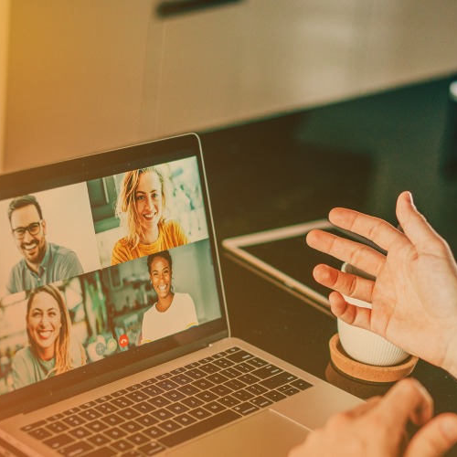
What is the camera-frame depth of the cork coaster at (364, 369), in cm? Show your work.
Opposite edges: (328, 344), (414, 369)
Physical span across the view ≈ 12.1 cm
Apparent span = √((414 - 328)² + (369 - 344)²) = 90 px
Focal length ≈ 820 px
Depth = focal length · physical span / apparent span = 820 · 12.1 / 90 = 110.2 cm
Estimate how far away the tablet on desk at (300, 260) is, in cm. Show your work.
Opposite edges: (222, 241), (329, 301)
Physical span across the view ≈ 21.4 cm
Apparent span = √((329 - 222)² + (301 - 241)²) = 123 px
Depth = focal length · physical span / apparent span = 820 · 21.4 / 123 = 142.7 cm
